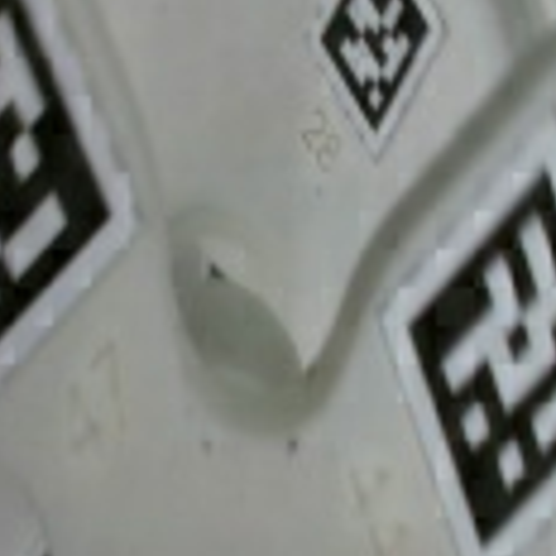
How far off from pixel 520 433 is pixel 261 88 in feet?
0.375

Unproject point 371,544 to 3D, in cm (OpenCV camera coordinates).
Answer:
(1.2, 1.9, 9.5)

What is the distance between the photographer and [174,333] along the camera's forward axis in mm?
90

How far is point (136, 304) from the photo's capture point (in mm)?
89

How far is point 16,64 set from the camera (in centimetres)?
8.6

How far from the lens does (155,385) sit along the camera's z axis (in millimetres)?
91

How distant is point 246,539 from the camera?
94 mm

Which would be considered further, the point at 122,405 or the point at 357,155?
the point at 357,155

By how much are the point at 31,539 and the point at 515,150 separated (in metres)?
0.154

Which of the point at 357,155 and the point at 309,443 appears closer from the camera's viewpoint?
the point at 309,443

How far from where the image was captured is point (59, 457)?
0.091 m

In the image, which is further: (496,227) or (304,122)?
(304,122)

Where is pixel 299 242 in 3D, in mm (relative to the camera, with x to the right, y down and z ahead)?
(6, -5, 203)

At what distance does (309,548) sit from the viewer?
9.5 cm

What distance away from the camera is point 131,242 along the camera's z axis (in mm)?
89

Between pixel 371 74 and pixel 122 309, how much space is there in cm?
12.2

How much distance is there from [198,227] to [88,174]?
0.112m

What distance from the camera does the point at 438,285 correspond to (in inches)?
3.68

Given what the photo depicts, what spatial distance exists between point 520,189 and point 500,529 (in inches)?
0.96

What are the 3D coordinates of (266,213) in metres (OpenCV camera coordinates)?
(-0.003, -0.010, 0.201)

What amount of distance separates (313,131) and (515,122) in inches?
4.30
